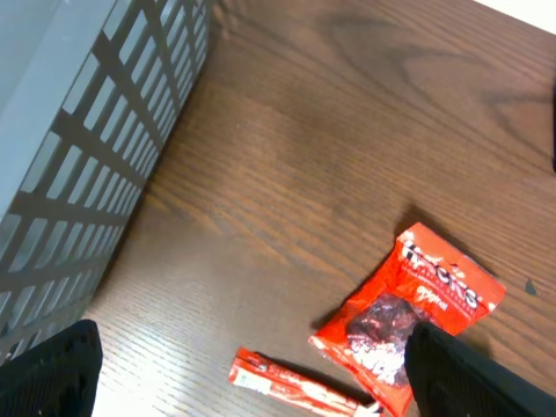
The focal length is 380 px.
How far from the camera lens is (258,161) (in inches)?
15.32

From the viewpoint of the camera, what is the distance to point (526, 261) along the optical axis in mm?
404

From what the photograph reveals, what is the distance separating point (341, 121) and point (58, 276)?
303 mm

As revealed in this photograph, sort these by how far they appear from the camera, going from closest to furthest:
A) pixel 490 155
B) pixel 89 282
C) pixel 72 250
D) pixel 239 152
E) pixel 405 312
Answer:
pixel 72 250 < pixel 89 282 < pixel 405 312 < pixel 239 152 < pixel 490 155

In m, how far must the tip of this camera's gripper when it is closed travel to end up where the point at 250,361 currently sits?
0.291

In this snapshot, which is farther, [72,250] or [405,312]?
[405,312]

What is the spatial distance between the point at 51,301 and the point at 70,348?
0.168 m

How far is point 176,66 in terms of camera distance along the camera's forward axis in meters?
0.266

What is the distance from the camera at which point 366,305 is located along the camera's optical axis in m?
0.367

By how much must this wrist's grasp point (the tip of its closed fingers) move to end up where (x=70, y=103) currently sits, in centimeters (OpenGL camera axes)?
(-7.6, 7.6, -5.0)

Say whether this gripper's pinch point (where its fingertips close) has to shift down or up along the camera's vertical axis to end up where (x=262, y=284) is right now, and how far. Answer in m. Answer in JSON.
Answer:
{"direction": "down", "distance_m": 0.042}

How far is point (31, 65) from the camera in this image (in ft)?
0.379

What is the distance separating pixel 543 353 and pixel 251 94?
0.398 m

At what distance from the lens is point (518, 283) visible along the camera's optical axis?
1.315 feet

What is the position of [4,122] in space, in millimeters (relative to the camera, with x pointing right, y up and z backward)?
(-88, 28, -113)

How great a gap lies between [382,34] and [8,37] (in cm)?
39.4

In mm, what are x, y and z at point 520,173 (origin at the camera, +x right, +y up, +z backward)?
(256, 37, -414)

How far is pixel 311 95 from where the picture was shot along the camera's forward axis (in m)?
0.402

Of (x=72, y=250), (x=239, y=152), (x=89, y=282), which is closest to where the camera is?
(x=72, y=250)

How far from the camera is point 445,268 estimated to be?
365 mm

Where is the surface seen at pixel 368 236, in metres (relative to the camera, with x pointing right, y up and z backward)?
(0.092, -0.029, -0.391)

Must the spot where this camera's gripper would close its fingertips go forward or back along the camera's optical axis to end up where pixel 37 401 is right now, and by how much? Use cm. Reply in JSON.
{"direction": "back", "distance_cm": 2.6}

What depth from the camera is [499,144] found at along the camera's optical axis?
416mm

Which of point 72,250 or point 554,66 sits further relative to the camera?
point 554,66

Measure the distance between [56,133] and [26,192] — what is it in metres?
0.026

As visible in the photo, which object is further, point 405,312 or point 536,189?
point 536,189

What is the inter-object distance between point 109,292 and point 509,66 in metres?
0.487
